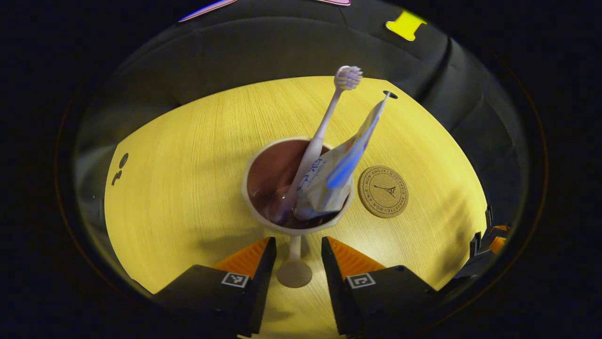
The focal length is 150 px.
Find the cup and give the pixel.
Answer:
[268,188]

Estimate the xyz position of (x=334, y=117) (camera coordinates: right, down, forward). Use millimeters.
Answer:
(70, -130, 283)

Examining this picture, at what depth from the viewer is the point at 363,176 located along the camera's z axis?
0.217 m

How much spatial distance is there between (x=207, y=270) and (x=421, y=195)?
0.313 meters

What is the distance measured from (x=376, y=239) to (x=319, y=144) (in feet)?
0.551

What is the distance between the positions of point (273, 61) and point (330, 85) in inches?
6.87

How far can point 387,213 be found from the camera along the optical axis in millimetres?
190

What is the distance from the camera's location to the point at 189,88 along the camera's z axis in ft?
0.795

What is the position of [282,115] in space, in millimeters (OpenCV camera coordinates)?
(-34, -129, 276)

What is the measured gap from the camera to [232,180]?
0.202m

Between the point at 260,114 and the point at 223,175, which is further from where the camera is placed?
the point at 260,114

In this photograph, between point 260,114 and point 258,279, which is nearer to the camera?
point 258,279

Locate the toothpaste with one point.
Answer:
(341, 169)

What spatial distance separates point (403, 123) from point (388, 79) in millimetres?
333

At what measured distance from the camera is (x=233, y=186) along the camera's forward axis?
0.647 ft

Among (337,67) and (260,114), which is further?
(337,67)

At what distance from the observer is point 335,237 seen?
17.6 centimetres

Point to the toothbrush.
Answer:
(320, 136)

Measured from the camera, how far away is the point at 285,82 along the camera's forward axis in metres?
0.341

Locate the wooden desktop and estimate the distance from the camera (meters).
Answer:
[178, 197], 0.178 meters

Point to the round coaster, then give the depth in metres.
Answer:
[383,191], 0.207 metres

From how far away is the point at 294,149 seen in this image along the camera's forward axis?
0.132 meters
